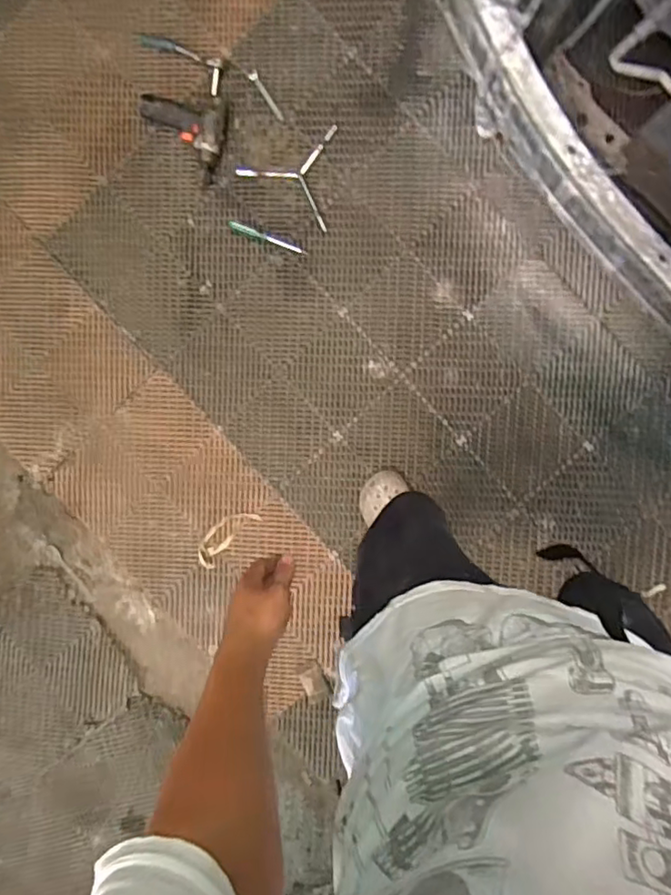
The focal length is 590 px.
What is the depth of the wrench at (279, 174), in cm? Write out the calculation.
Opposite edges: (327, 131), (327, 232)
True size across the view ≈ 23.0 cm
Apparent size = 232 - 131 = 101 px
Distance from the camera = focal length × true size / apparent size = 590 × 23.0 / 101 = 134.4 cm
